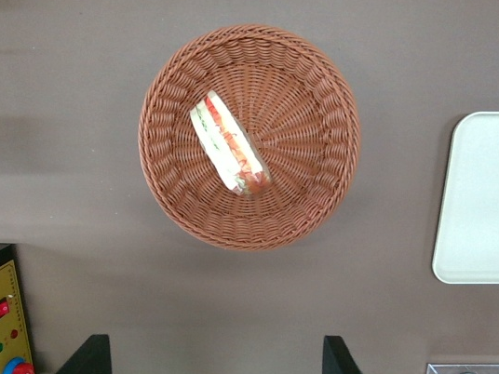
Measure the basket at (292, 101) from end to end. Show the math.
Actual size ≈ 28.8 cm
Opposite edges: (249, 25), (249, 249)
Size in the image = 249 - 25 = 224 px
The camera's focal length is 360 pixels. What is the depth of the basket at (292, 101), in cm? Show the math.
Depth = focal length · actual size / size in the image = 360 · 28.8 / 224 = 46.3 cm
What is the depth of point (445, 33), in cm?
48.7
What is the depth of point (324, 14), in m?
0.482
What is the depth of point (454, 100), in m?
0.510
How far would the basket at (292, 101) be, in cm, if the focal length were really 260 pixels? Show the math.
Depth = focal length · actual size / size in the image = 260 · 28.8 / 224 = 33.4 cm
